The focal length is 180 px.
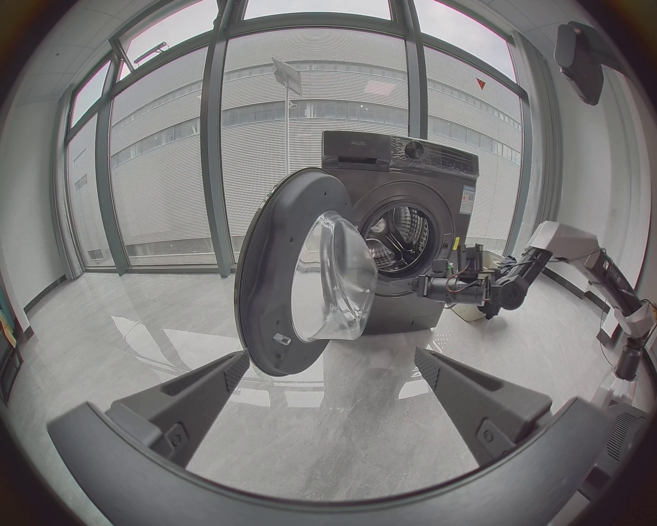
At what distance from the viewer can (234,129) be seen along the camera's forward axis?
3.351 ft

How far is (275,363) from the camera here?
256mm

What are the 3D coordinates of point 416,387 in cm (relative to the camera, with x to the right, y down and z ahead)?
(33.9, 47.8, 55.0)

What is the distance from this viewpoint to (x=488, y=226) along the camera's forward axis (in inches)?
56.53

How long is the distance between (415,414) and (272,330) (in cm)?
60.8

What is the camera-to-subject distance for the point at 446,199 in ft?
1.80

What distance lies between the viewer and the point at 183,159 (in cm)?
102.2

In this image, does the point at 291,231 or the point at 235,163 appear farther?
the point at 235,163

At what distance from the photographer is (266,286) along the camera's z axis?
8.77 inches

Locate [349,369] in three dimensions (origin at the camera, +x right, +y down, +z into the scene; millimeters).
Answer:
(89, 432, 651)

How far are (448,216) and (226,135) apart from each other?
4.918 feet

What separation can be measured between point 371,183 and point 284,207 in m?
0.41

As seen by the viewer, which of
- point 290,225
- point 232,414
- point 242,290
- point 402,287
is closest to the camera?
point 242,290

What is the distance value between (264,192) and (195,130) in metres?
0.75

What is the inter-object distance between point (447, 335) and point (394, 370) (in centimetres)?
39.0

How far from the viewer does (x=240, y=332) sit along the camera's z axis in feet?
0.69

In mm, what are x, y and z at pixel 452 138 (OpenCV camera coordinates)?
(1026, -1022, 1091)

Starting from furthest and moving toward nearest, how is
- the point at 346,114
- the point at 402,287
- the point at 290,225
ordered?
the point at 346,114, the point at 402,287, the point at 290,225

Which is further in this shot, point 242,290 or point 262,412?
point 262,412

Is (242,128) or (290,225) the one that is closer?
(290,225)

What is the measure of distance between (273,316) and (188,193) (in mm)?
1515

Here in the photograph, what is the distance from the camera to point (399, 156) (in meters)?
0.48

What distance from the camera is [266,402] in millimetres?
508
